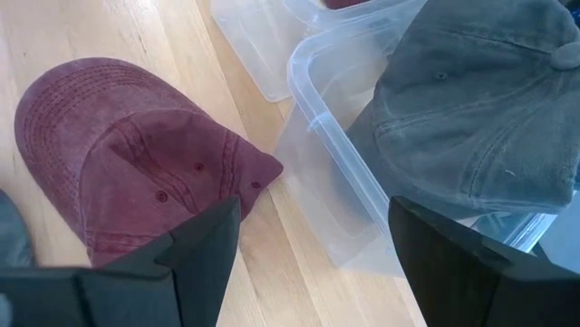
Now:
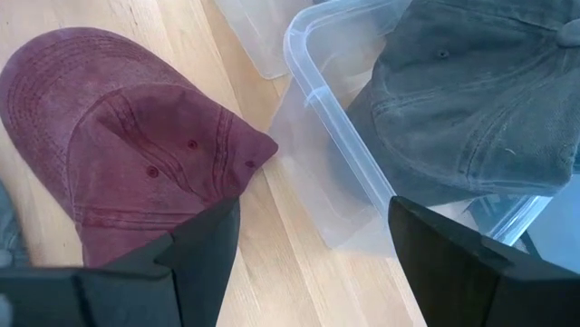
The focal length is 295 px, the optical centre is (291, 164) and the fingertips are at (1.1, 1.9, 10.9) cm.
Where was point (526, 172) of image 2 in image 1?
[528, 192]
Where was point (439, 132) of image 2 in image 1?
[440, 152]
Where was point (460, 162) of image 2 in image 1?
[462, 182]
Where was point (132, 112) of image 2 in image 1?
[142, 138]
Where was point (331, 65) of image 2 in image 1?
[333, 87]
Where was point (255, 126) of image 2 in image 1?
[260, 148]
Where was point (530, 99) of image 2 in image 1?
[528, 121]
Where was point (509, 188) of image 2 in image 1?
[513, 207]
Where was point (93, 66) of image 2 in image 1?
[105, 95]
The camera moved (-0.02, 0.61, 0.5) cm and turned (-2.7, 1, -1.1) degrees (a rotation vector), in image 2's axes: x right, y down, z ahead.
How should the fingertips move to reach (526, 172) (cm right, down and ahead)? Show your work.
Match in image 1: (528, 192)
Lens distortion: small, but the shift is too small to rely on once the turn is undone
Depth by eye ~ 15.6 cm
Right of the camera ~ 12.6 cm
Down from the camera ~ 0.4 cm
Offset = (right, down, depth) - fingertips = (12.6, 0.4, 15.6) - (1.1, 1.9, 10.9) = (11.5, -1.5, 4.7) cm
Between the fingers? no
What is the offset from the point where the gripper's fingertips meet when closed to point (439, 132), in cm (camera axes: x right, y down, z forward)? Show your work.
Match in image 1: (440, 152)
Lens distortion: small
With the camera's turn undone = (440, 152) rotated by (2.7, -1, 1.1) degrees = (434, 141)
Disparity in y = 141 - 132 = 9 px, too small to triangulate
Depth by eye ~ 19.4 cm
Right of the camera = (x - centre x) * depth / focal length = (439 - 291) * 19.4 / 295 = 9.7 cm
Down from the camera = (y - centre y) * depth / focal length = (132 - 164) * 19.4 / 295 = -2.1 cm
Offset = (right, down, depth) - fingertips = (9.7, -2.1, 19.4) - (1.1, 1.9, 10.9) = (8.6, -4.0, 8.5) cm
Between the fingers? no
